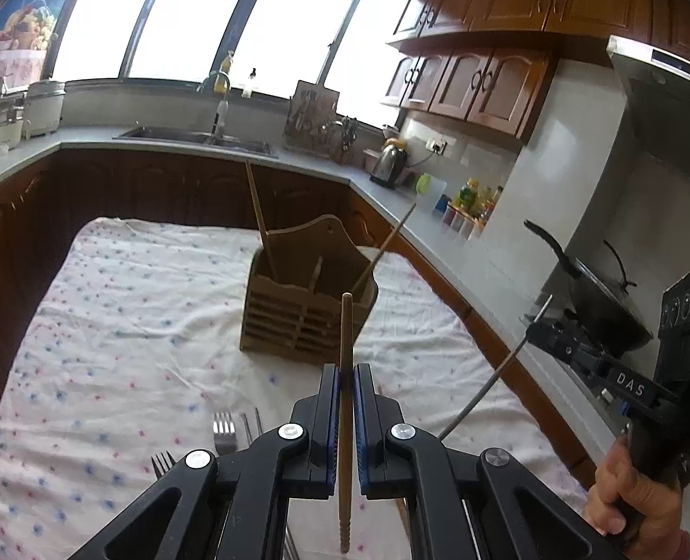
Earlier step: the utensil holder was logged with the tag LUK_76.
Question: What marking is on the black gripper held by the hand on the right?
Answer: It has the letters "DAS" on it in white.

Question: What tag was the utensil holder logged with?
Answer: It was logged with the tag LUK_76.

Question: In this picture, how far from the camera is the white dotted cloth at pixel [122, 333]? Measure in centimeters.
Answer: Depth: 31.4 cm.

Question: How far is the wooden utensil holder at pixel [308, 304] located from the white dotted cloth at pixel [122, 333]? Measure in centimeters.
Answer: My estimate is 25.7 cm.

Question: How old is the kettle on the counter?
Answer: The photo can't show how old the kettle is.

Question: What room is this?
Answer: A kitchen.

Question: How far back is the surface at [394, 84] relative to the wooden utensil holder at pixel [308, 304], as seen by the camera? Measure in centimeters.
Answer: Estimated 128.4 cm.

